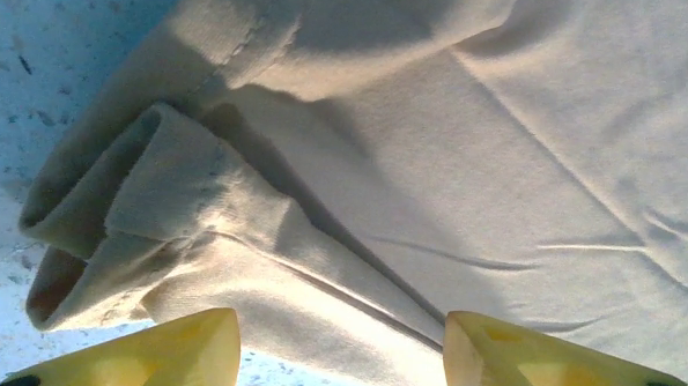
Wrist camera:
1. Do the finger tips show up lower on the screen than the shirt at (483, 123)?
Yes.
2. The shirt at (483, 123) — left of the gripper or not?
No.
